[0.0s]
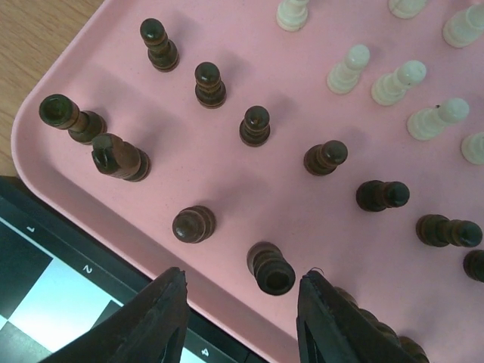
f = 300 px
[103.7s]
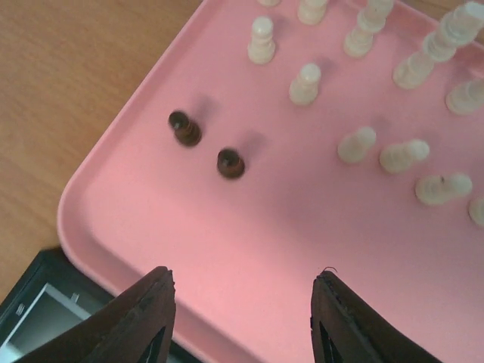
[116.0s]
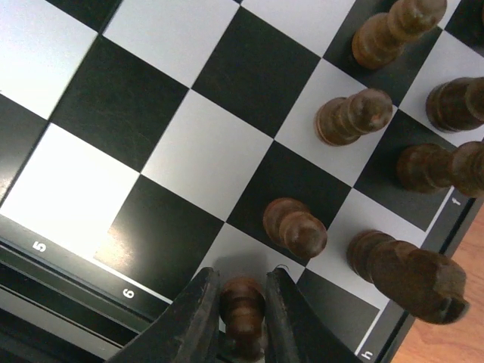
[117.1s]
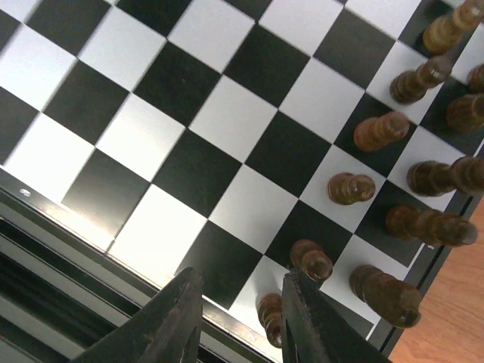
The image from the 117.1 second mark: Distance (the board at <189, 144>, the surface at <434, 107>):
12.3 centimeters.
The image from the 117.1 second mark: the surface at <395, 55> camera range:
14.8 centimeters.
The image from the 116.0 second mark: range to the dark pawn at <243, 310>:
8.5 centimeters.
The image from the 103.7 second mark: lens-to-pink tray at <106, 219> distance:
16.7 centimeters.
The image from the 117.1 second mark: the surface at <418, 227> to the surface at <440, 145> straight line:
5.2 centimeters.
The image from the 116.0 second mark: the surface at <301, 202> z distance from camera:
9.7 centimeters.
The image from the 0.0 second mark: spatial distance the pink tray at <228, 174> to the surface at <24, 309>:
10.8 centimeters.
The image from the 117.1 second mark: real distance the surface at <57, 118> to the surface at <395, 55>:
17.0 centimeters.
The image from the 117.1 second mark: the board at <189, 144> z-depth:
14.3 centimeters.
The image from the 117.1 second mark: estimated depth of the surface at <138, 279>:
13.9 centimeters.
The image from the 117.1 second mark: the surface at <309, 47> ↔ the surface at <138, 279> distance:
14.0 centimeters.
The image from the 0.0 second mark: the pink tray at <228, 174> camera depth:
14.9 centimeters.
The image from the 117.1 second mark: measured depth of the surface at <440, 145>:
14.6 centimeters.
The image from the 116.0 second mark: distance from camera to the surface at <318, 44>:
9.8 centimeters.
